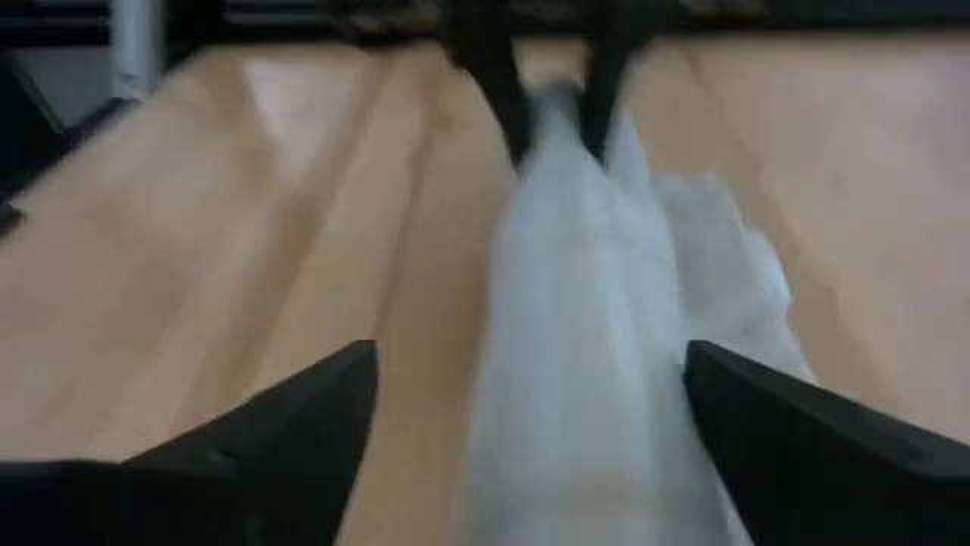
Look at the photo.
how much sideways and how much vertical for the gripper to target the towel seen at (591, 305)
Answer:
Right: 0.6 inches, up: 0.2 inches
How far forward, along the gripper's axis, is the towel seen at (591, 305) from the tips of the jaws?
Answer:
0.6 inches
